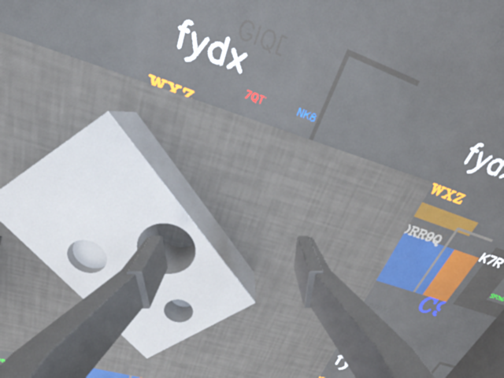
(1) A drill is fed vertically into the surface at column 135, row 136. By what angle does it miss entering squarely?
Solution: approx. 90 deg
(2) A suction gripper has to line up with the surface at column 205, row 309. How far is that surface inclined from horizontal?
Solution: approx. 0 deg
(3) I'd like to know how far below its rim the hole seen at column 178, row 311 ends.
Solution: approx. 2cm
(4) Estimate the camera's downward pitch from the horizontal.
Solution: approx. 72 deg
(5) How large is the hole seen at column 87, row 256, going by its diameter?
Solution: approx. 3cm
